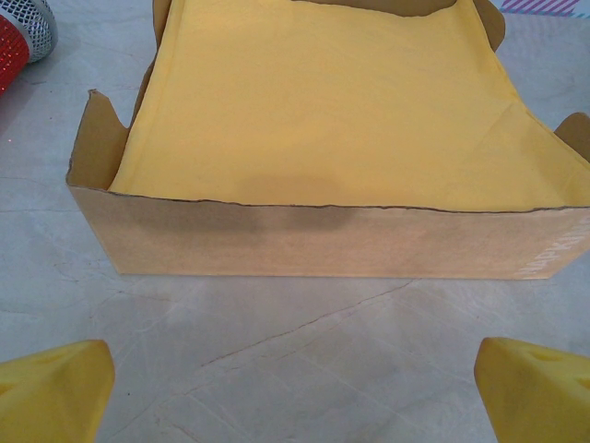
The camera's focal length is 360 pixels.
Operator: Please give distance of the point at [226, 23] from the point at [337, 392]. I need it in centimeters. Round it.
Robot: 22
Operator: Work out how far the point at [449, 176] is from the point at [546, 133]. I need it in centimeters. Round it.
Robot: 6
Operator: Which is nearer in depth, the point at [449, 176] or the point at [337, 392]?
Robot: point at [337, 392]
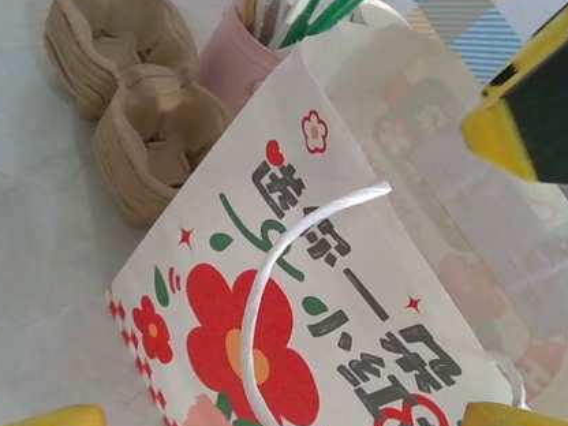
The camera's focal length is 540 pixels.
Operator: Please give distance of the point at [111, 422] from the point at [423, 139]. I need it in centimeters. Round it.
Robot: 27
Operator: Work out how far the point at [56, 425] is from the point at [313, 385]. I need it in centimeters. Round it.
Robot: 18
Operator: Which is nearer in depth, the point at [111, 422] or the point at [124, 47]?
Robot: point at [111, 422]
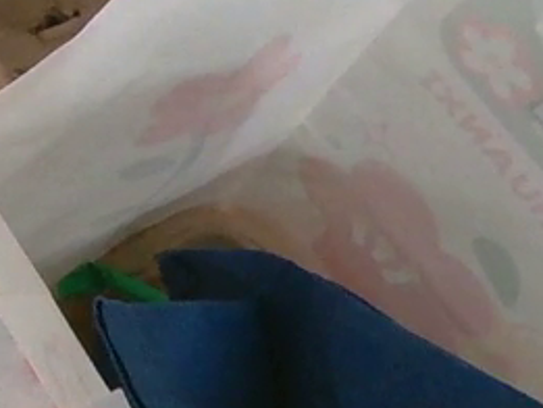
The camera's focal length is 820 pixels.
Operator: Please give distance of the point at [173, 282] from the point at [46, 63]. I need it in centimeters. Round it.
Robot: 18
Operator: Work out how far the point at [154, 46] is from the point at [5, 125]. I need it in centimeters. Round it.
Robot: 3
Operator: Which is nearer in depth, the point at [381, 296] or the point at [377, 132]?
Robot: point at [377, 132]
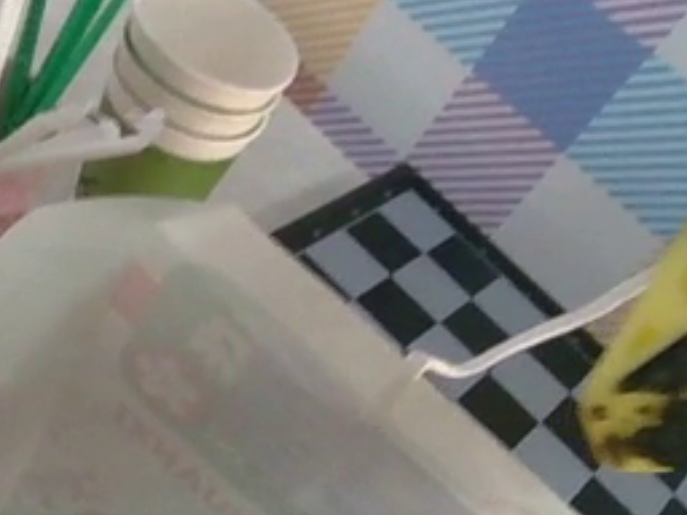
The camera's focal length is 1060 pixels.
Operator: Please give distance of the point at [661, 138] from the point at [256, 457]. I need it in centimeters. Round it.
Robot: 53
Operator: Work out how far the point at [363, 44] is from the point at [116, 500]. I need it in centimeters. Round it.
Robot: 58
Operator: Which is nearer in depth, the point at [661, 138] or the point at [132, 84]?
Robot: point at [132, 84]
